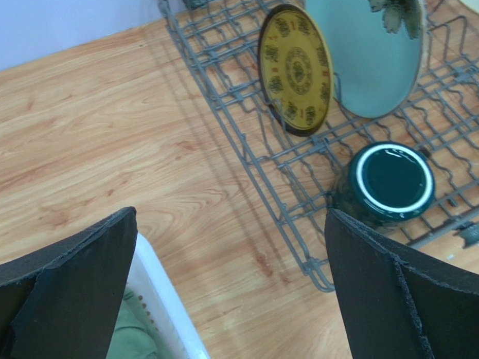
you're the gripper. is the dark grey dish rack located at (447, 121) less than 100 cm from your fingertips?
yep
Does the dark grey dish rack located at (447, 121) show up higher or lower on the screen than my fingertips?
higher
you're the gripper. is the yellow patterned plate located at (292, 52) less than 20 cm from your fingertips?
nope
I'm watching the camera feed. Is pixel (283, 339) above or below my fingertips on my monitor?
below
